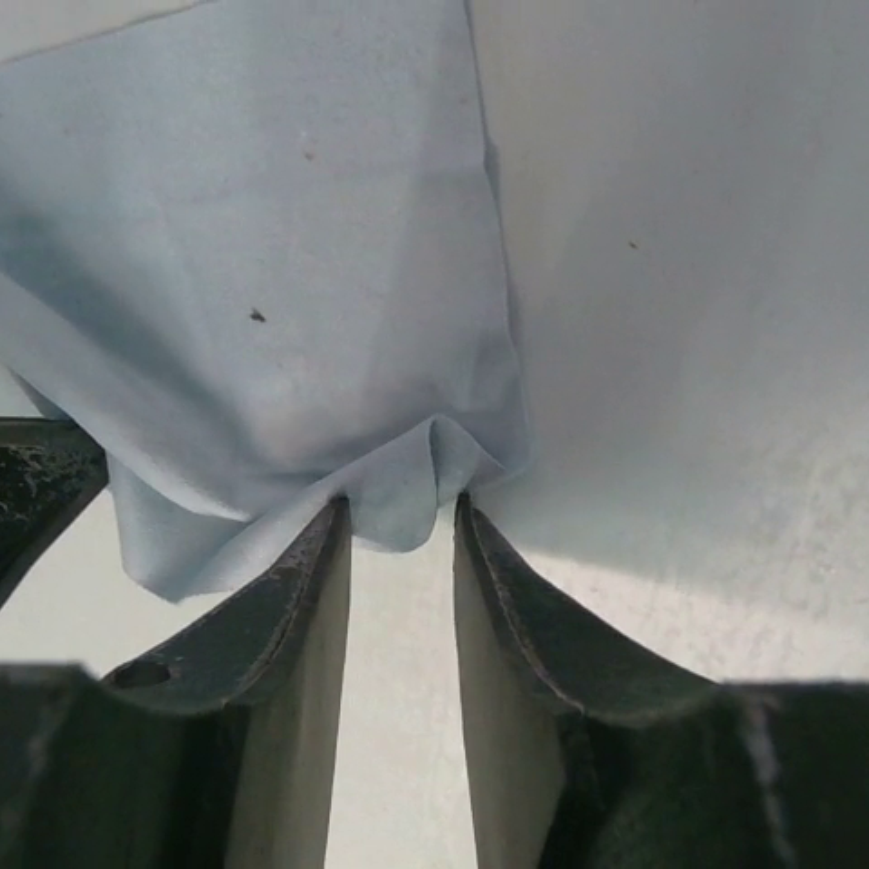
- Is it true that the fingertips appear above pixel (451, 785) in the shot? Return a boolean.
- True
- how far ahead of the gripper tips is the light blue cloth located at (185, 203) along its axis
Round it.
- Around 0.04 m
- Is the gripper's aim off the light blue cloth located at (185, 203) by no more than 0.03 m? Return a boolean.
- False
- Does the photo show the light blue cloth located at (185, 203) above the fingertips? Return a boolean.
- True
